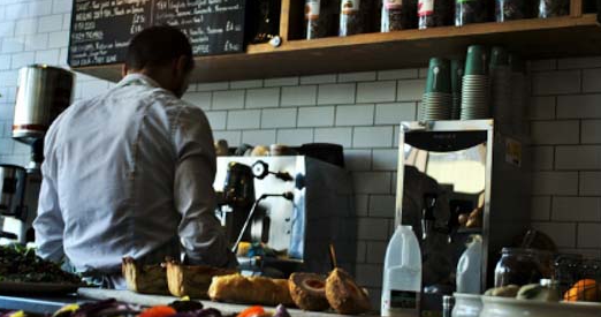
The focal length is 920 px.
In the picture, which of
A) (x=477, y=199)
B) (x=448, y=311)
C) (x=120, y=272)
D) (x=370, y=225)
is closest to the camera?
(x=448, y=311)

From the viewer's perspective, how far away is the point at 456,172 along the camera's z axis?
3.97m

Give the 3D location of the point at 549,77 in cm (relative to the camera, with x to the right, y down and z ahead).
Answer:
(117, -38, 434)

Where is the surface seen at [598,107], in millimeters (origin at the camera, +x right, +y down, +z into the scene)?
(1353, -230, 4213)

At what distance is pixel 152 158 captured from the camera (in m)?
2.85

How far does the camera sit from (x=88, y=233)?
287cm

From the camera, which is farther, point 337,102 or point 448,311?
point 337,102

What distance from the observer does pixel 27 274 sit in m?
2.37

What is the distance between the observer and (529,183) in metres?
4.26

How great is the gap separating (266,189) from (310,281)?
239 cm

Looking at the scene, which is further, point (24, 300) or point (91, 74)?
point (91, 74)

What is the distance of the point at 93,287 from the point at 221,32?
8.16 ft

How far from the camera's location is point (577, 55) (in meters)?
4.27

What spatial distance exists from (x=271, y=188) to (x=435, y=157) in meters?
0.87

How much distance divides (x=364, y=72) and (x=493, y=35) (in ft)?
3.23

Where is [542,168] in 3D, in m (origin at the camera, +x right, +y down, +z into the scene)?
(1.12, 0.05, 4.29)

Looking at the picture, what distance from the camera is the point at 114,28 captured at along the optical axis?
5.25m

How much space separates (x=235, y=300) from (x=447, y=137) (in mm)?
2103

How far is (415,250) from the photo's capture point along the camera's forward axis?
2086mm

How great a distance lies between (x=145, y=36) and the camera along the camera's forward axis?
10.4 feet

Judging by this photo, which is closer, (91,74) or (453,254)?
(453,254)

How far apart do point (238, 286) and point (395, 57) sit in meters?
2.61

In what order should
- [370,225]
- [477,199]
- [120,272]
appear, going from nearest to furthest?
[120,272] < [477,199] < [370,225]
